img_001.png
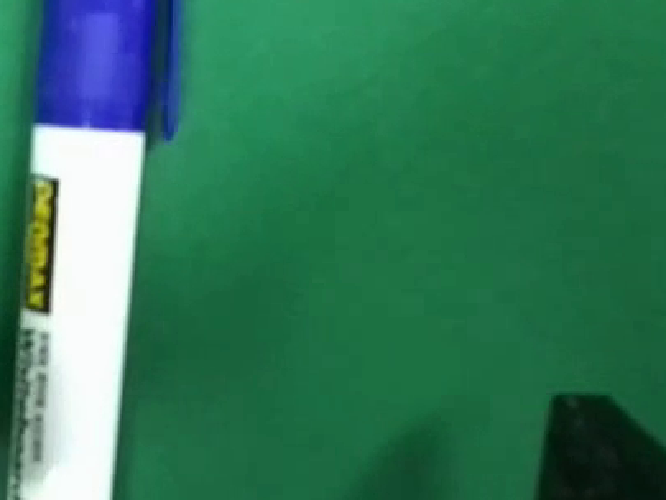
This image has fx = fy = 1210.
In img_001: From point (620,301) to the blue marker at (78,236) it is 0.09 meters.
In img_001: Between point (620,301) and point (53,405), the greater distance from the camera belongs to point (620,301).
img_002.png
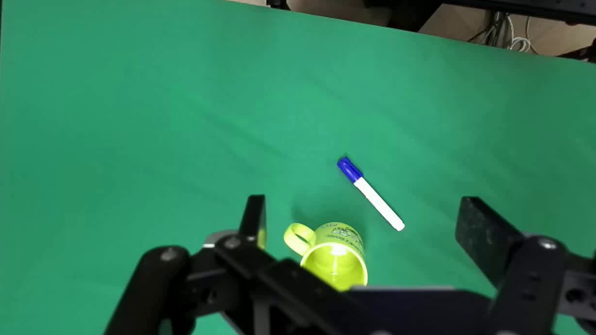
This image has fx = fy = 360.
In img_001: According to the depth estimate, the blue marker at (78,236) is 0.16 meters from the camera.
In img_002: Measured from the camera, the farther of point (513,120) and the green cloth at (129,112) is the green cloth at (129,112).
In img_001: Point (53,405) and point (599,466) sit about 0.07 meters from each other.
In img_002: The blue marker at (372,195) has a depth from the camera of 0.50 meters.
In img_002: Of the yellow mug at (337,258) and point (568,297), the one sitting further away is the yellow mug at (337,258).
